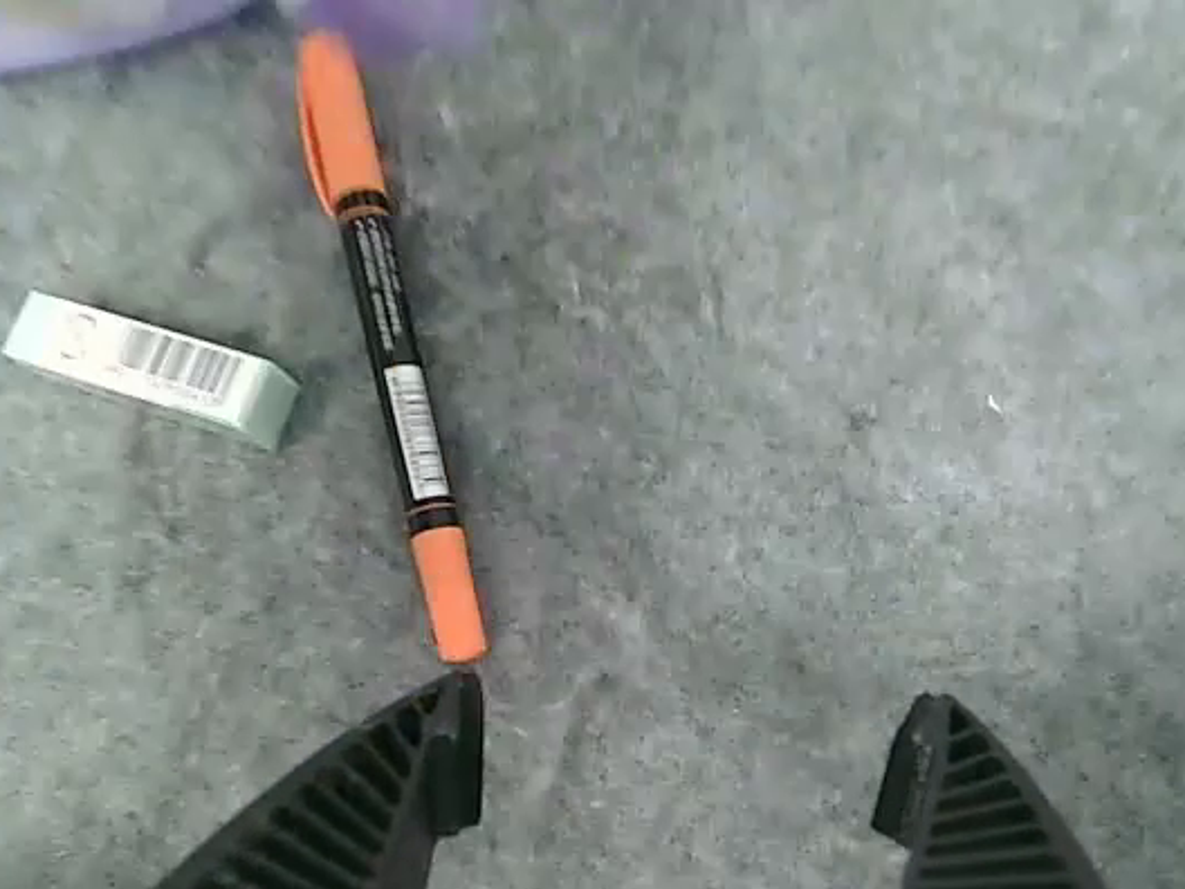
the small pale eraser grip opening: 1.5 cm
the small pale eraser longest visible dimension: 6.2 cm
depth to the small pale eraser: 20.7 cm
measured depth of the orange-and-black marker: 20.6 cm
